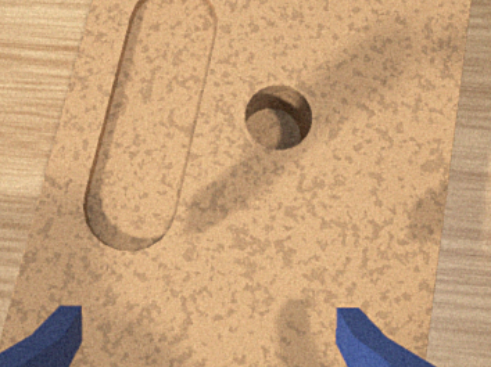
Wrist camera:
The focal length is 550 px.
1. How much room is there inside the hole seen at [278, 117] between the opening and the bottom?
3.4 cm
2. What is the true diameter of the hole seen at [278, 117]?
2.6 cm
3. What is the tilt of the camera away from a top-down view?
8 degrees
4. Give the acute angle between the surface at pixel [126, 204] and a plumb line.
90 degrees
